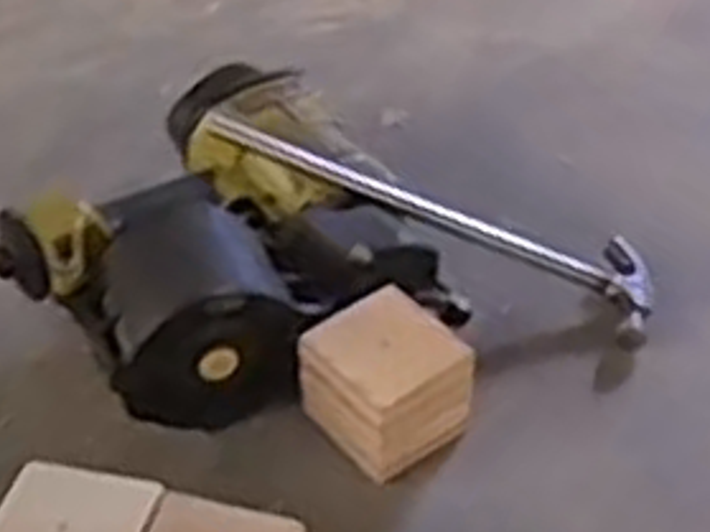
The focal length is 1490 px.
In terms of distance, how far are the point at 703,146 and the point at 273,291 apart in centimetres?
49.5

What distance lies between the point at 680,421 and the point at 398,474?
225 mm

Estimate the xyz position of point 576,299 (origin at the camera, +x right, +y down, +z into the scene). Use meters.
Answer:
(0.177, 0.026, 1.182)

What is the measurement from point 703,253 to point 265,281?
392 millimetres

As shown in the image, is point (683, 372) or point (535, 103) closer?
point (683, 372)

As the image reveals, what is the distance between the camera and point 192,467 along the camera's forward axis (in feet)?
3.587

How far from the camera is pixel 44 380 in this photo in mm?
1135

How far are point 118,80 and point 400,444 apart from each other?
1.844 feet

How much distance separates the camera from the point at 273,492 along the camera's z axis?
3.558 feet

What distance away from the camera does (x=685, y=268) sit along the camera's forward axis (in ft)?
3.994

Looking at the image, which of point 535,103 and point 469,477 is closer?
point 469,477

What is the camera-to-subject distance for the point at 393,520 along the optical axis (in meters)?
1.059

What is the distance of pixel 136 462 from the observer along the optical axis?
3.585 feet

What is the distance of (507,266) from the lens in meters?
1.173

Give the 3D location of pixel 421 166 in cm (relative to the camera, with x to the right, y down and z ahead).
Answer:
(6.0, -9.0, 135.1)

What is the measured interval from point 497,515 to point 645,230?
321mm

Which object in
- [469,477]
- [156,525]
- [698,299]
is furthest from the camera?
[698,299]

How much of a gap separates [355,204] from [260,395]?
0.544ft

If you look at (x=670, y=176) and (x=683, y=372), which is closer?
(x=683, y=372)

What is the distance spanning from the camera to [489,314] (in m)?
1.161

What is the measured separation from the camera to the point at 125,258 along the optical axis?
43.93 inches

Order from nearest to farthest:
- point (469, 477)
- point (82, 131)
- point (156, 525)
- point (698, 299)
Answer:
point (156, 525)
point (469, 477)
point (698, 299)
point (82, 131)

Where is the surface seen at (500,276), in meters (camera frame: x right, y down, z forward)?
(0.114, 0.008, 1.170)
